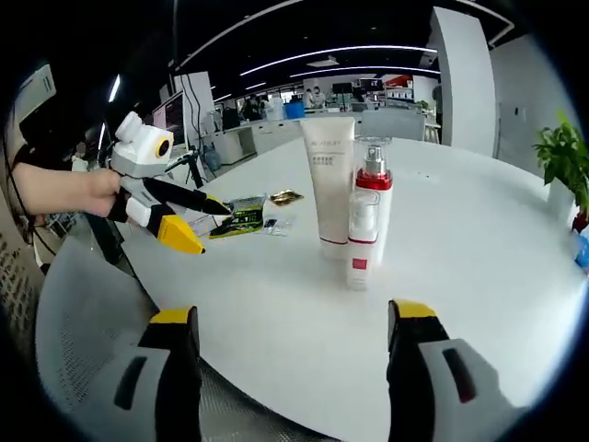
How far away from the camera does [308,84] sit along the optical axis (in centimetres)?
452.4

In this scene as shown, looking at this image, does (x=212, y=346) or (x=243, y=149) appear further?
(x=243, y=149)

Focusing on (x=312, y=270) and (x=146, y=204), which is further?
(x=312, y=270)

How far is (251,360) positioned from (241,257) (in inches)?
6.75

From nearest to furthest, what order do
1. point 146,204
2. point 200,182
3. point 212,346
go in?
point 146,204 < point 212,346 < point 200,182

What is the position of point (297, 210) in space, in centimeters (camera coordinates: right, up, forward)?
(0.9, 2.0, 39.7)

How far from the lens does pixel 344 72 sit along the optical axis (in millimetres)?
4127

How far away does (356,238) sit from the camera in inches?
6.69

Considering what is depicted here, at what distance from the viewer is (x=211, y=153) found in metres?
3.471

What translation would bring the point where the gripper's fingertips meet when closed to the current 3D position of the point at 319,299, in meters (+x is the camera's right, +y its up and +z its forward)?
(0.020, -0.040, 0.089)

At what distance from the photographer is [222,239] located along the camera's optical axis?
350 millimetres

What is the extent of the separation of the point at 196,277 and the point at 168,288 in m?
0.056

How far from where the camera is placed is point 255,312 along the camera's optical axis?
0.699 ft

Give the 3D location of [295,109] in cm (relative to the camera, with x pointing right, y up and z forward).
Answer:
(4.0, 166.5, 257.0)

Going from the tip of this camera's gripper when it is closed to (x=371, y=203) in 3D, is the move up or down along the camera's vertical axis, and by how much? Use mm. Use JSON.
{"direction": "up", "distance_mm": 69}

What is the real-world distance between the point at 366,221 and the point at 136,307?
36.4 centimetres

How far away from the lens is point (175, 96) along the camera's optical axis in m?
0.507

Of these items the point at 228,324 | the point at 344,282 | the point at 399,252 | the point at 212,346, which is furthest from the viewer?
the point at 399,252

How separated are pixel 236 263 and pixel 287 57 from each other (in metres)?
5.377

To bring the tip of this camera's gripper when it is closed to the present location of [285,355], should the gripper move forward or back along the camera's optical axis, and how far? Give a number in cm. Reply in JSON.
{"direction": "forward", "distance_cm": 3.4}

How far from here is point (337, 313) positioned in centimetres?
19.7

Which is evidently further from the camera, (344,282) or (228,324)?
(344,282)

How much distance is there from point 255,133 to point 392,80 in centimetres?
408.2

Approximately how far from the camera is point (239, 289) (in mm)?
246

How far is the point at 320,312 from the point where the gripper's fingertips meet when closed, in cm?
9.2

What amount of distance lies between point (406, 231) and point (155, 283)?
1.460ft

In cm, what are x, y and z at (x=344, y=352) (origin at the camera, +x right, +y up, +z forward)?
(5.1, -13.2, 15.6)
